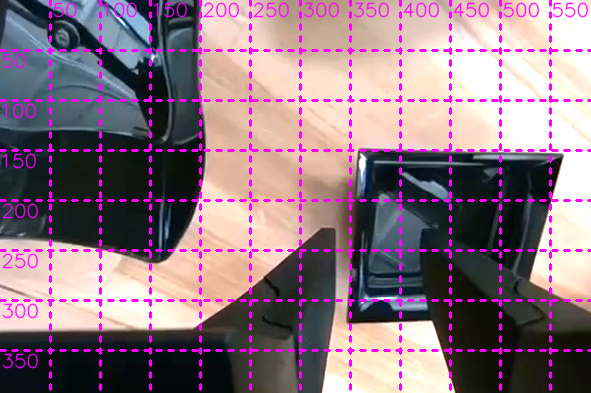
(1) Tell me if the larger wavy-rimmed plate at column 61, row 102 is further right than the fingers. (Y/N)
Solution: N
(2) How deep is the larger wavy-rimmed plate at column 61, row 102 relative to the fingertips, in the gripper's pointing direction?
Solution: 0.7 cm
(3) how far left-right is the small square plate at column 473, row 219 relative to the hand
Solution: 3.5 cm right
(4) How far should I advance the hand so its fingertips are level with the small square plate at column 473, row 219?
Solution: 2.8 cm
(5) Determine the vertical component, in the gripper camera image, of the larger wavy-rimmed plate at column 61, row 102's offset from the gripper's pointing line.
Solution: 3.8 cm up
